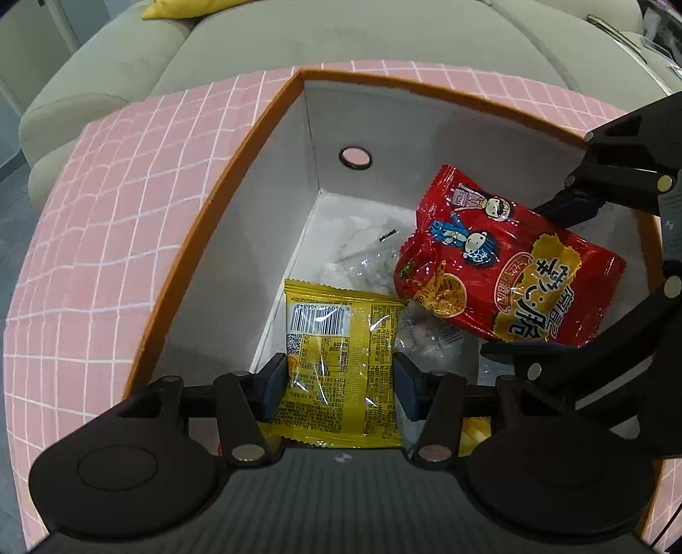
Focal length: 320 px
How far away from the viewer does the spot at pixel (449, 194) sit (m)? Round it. 0.15 m
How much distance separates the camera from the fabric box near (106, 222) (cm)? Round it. 24 cm
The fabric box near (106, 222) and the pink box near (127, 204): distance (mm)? 28 mm
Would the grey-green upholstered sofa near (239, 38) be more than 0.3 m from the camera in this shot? yes
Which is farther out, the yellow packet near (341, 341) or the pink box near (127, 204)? the pink box
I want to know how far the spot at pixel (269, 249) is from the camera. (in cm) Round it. 18 cm
